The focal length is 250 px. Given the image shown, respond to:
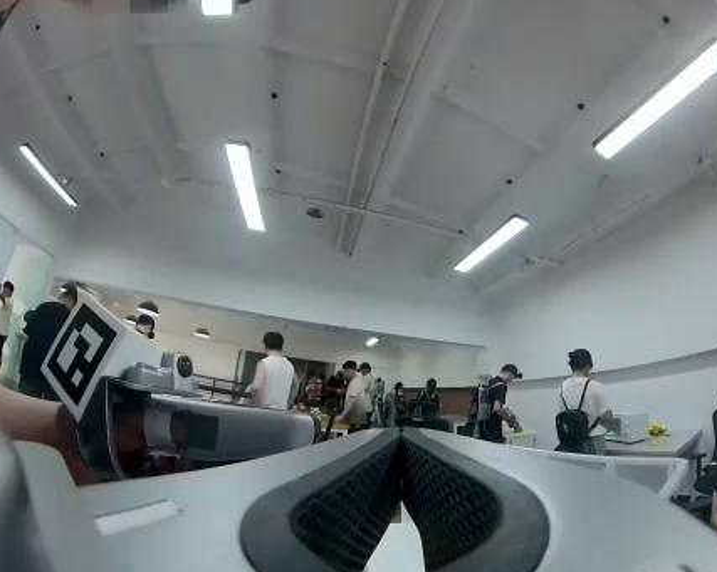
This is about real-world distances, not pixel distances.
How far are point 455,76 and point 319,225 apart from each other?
8.831ft

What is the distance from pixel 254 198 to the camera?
91.56 inches

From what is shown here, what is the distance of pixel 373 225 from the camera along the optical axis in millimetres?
3364

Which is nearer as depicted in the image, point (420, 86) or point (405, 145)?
point (420, 86)

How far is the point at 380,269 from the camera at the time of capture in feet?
13.864

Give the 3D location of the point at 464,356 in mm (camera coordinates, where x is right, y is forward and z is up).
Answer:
(2448, 5447, -1665)

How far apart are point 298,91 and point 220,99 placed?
87.8 cm

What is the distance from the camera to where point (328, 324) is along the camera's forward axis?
3.824 meters

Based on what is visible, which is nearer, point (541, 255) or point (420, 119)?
point (420, 119)

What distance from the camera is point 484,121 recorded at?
1.850 m

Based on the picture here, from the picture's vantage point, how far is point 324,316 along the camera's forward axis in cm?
385.9

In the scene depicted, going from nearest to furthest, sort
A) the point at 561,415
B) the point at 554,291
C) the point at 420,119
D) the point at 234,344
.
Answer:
the point at 561,415, the point at 420,119, the point at 554,291, the point at 234,344

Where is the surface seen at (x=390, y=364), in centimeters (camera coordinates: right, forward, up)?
(71.7, 573.1, -185.3)

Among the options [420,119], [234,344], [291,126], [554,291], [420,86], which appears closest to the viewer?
[420,86]

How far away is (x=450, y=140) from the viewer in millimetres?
2120

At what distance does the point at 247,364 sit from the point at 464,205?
6248 millimetres

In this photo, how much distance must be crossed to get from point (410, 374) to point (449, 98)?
539.6 cm

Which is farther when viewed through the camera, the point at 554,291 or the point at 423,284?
the point at 423,284

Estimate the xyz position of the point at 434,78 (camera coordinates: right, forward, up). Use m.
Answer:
(0.502, 1.548, 1.575)

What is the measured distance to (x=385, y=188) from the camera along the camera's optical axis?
2737mm

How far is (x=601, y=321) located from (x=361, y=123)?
3.479 meters

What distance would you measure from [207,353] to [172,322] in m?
1.309

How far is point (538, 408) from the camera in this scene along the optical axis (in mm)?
2898
